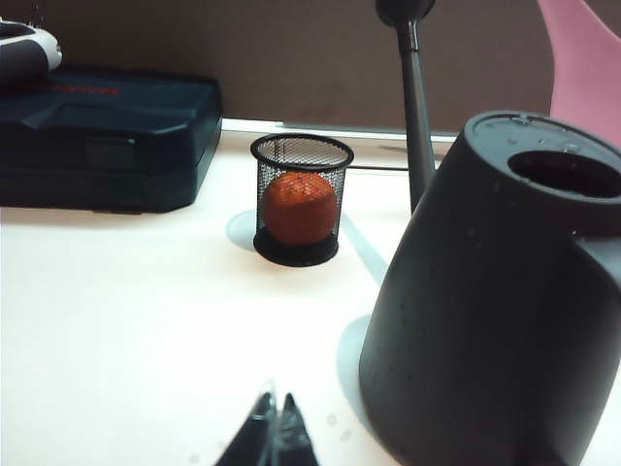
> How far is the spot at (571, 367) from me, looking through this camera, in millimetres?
It's roughly 184 millimetres from the lens.
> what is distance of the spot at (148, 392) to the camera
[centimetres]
27.0 centimetres from the camera.
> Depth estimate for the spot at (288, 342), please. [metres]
Close to 0.316 metres.
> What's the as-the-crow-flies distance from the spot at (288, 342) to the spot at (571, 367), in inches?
Roughly 7.3 inches in a straight line.
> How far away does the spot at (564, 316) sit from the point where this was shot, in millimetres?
The depth is 176 millimetres.
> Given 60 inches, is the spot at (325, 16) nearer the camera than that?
yep
